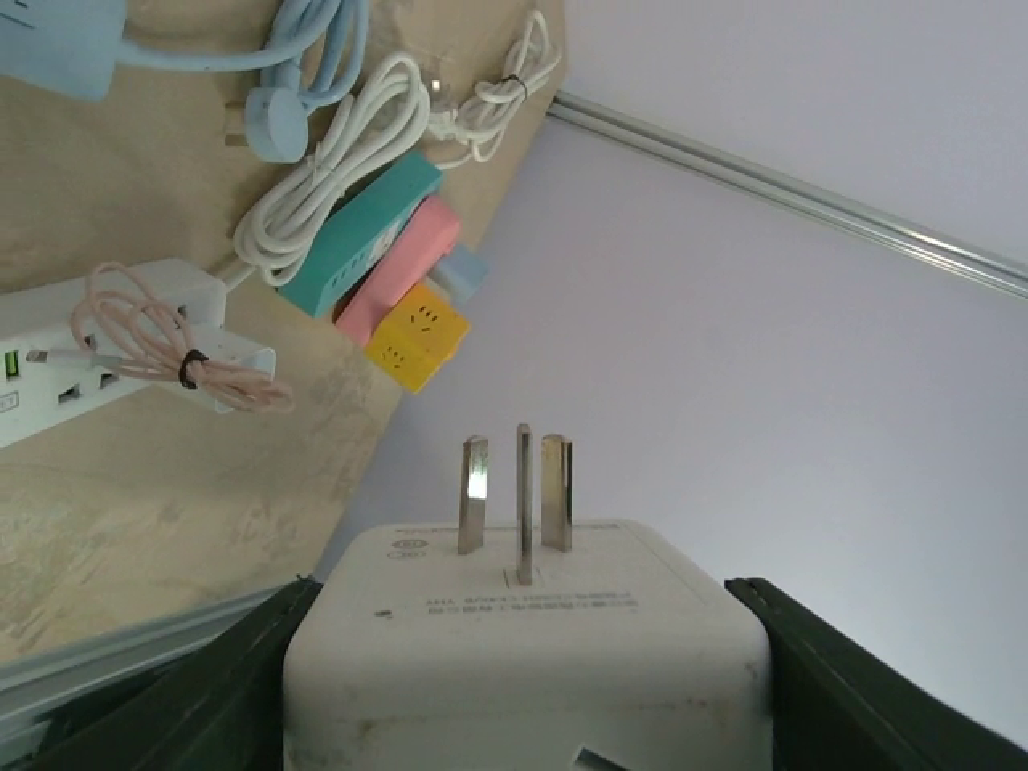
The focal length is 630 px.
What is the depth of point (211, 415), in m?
0.42
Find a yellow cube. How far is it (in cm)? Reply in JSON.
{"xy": [421, 336], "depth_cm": 50.6}
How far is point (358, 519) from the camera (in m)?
0.81
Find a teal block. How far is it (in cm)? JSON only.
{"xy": [362, 241], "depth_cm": 42.6}
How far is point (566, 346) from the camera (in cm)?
82.2
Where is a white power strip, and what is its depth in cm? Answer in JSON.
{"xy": [48, 410], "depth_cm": 26.3}
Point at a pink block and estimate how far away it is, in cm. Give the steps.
Location: (394, 278)
Endpoints: (350, 339), (449, 209)
Size in the image = sqrt((449 - 350)**2 + (339 - 209)**2) = 163 px
Physical size ~ 13.4 cm
Depth = focal length * physical size / size in the image = 630 * 13.4 / 163 = 51.8 cm
